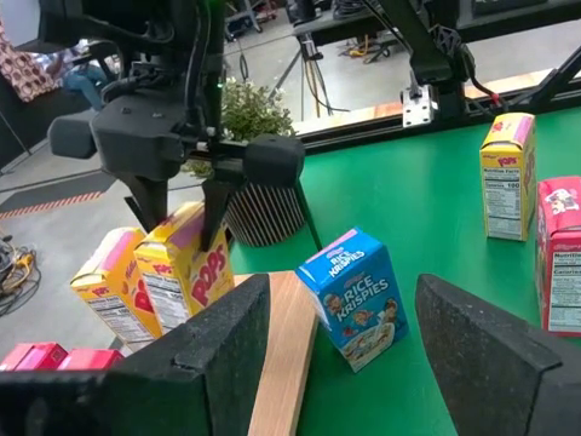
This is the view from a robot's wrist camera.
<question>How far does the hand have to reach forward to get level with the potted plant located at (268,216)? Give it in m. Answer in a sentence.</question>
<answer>The remaining forward travel before the fingers are even with the potted plant located at (268,216) is 0.426 m.</answer>
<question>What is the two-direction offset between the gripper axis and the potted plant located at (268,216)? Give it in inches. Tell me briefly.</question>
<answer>Shift 2.7 in left and 5.0 in down.</answer>
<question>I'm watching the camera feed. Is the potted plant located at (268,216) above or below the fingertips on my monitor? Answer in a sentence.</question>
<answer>In the image, the potted plant located at (268,216) is above the fingertips.</answer>
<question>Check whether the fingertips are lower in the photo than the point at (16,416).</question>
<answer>No.</answer>
